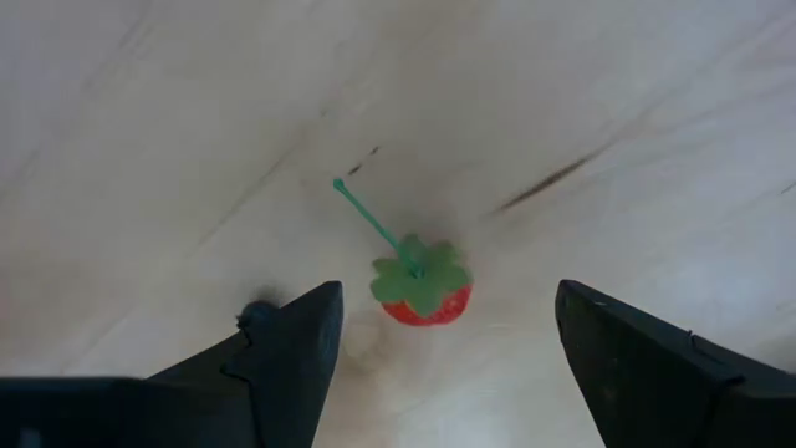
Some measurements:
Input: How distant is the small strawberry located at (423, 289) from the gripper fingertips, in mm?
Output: 7
